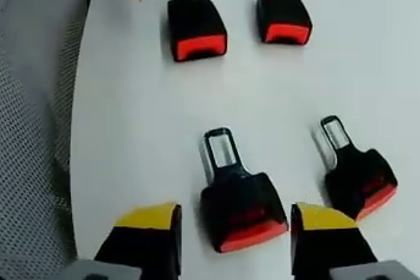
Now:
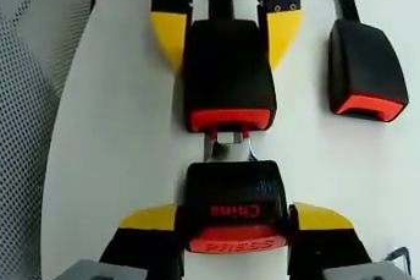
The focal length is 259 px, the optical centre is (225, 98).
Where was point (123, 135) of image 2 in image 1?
[129, 73]
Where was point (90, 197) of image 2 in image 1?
[111, 114]
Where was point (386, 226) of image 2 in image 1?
[320, 109]
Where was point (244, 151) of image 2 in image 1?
[209, 66]
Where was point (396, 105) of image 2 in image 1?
[303, 29]
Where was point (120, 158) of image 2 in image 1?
[129, 86]
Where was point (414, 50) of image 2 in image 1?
[326, 3]
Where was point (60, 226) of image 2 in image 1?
[88, 141]
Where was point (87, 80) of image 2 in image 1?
[96, 47]
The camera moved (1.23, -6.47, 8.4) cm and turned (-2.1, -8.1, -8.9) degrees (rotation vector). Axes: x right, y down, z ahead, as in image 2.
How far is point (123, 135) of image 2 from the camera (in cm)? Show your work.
Same point in image 1: (129, 73)
Lens distortion: too large to triangulate
Depth ≈ 14.9 cm
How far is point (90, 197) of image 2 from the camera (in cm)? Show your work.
Same point in image 1: (111, 114)
Lens distortion: too large to triangulate
Depth ≈ 12.9 cm
